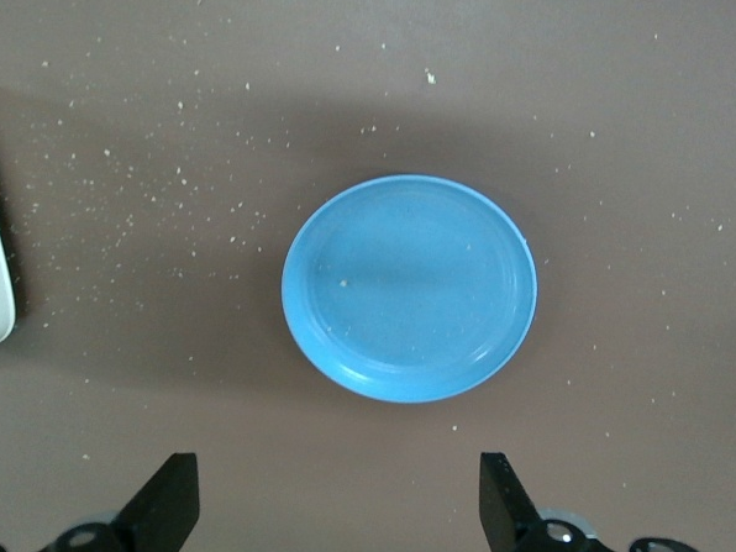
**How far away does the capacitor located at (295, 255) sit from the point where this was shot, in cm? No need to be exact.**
I don't see any capacitor in this image.

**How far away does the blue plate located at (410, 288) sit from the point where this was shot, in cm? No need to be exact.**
39 centimetres from the camera.

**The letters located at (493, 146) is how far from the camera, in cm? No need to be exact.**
I don't see the letters anywhere in the frame.

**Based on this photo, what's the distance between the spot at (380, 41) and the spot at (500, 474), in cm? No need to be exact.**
Close to 29 centimetres.

